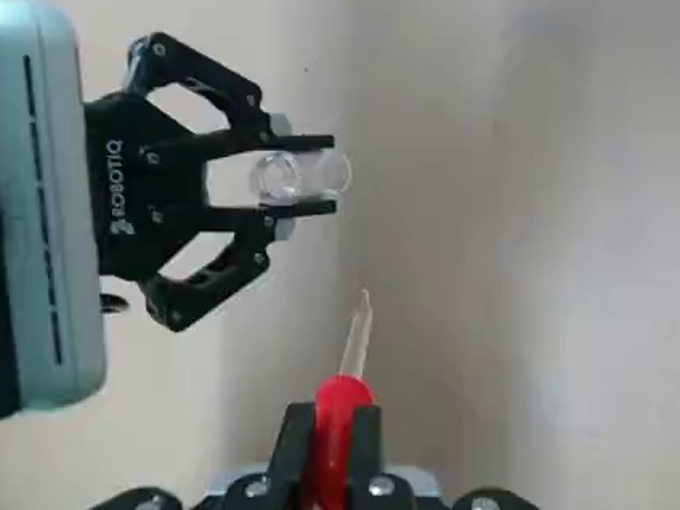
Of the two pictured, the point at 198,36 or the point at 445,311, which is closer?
the point at 445,311

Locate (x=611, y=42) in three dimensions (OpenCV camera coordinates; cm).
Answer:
(16.6, -13.0, 36.3)

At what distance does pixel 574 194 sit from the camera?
1.286 feet

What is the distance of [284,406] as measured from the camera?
578mm

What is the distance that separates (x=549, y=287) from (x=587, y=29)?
168 mm

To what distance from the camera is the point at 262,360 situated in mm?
585

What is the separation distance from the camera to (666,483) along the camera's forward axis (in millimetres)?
390

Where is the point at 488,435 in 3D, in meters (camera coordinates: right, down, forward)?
(0.109, 0.132, 0.459)

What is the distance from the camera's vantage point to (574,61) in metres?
0.378

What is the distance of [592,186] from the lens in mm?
385

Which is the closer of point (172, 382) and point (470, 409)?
point (470, 409)

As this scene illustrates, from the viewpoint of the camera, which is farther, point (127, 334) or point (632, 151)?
point (127, 334)

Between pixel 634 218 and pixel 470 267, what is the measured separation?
11.7cm

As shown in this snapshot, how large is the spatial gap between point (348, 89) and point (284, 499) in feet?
1.337

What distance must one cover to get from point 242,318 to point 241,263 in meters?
0.295

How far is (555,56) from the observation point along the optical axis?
1.263 ft

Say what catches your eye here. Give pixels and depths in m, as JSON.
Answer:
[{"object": "red-bulbed dropper", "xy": [340, 412], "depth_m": 0.153}]

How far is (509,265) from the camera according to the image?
16.83 inches
